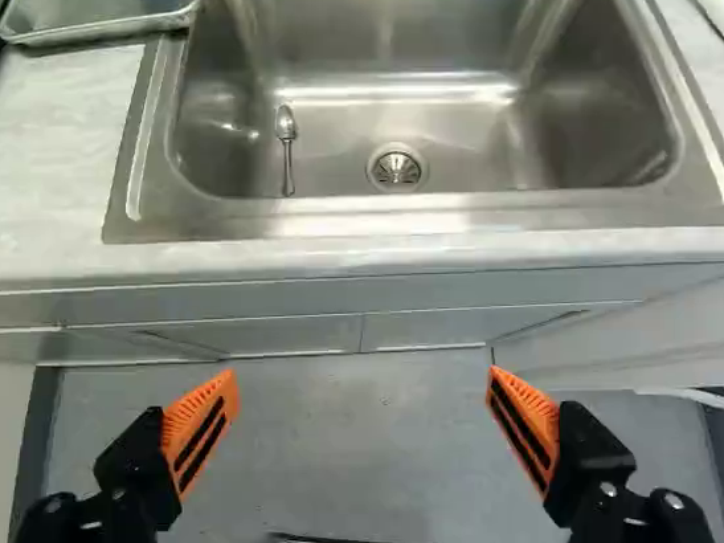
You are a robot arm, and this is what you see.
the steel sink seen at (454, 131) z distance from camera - 24.0 inches.
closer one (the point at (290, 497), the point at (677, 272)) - The point at (677, 272).
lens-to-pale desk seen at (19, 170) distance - 12.3 inches.
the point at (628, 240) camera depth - 11.9 inches.
